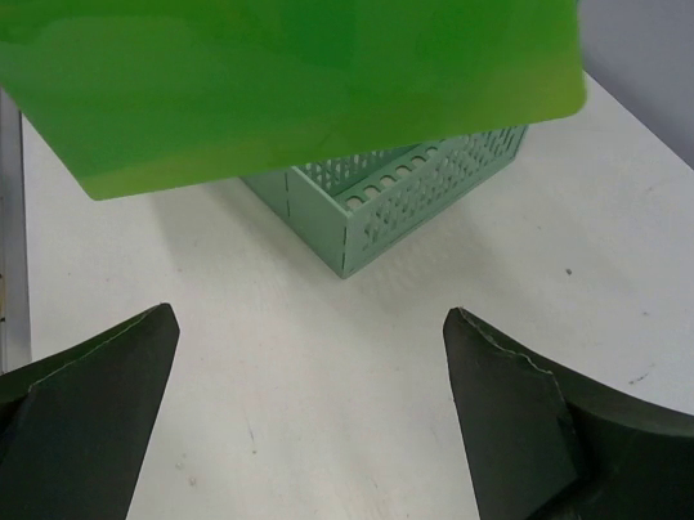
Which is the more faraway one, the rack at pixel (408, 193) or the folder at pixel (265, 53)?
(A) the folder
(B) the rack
B
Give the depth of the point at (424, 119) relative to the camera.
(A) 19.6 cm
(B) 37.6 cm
A
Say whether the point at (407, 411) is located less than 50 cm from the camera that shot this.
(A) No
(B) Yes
B
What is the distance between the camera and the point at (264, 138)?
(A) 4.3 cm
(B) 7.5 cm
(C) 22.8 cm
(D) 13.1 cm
C
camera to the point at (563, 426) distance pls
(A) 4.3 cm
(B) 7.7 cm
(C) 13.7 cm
B
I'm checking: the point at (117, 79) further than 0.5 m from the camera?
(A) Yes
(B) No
B
